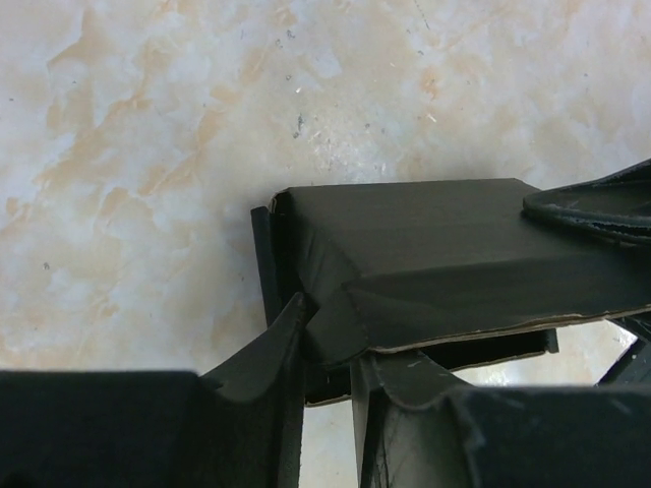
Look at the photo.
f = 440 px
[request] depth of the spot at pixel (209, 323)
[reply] approximately 0.195 metres
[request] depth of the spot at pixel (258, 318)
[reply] approximately 0.201 metres
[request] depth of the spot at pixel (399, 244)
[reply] approximately 0.138 metres
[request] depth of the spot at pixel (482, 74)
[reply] approximately 0.231 metres
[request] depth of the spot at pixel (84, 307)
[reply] approximately 0.179 metres
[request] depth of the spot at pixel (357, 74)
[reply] approximately 0.210 metres
